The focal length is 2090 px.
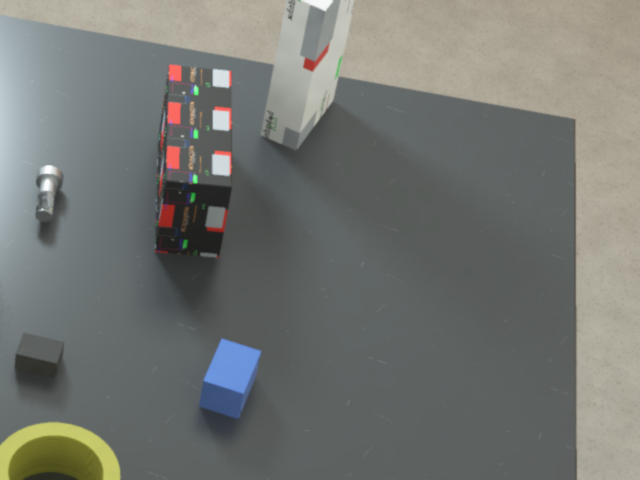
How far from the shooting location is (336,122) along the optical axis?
2.10 metres

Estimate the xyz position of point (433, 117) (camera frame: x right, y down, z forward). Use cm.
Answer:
(11.5, -12.4, 212.4)

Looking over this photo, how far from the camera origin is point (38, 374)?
1.80 meters

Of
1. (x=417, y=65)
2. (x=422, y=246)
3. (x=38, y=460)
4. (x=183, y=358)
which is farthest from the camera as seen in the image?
(x=417, y=65)

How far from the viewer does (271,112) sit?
80.22 inches

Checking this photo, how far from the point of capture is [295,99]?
201.4 cm

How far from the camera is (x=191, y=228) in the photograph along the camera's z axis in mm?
1906

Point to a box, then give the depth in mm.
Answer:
(194, 161), 1886 mm

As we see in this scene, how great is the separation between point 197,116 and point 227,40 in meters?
1.56

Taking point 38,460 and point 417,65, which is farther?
point 417,65

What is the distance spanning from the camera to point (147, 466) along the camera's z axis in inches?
68.90

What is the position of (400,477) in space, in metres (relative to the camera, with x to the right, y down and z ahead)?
(0.069, 0.203, 1.786)

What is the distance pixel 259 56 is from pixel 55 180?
1.54 m

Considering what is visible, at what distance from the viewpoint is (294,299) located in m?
1.91

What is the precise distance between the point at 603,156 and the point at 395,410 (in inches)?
65.33

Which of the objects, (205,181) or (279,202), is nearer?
(205,181)

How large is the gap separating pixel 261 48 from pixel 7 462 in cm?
188.0

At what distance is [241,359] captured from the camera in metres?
1.81
